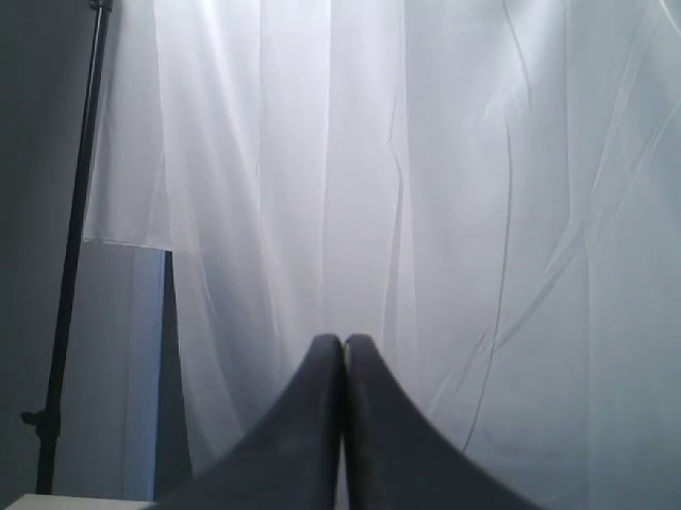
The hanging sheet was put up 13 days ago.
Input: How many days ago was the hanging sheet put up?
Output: 13 days ago
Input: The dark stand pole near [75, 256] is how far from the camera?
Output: 800 millimeters
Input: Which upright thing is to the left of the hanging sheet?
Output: A thin pole
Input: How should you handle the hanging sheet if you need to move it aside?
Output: Pinch it gently by an edge and draw it aside slowly so it doesn't snag or tear.
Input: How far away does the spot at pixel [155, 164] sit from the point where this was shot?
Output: 890 millimeters
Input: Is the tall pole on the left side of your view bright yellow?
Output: No, the tall pole on the left is black.
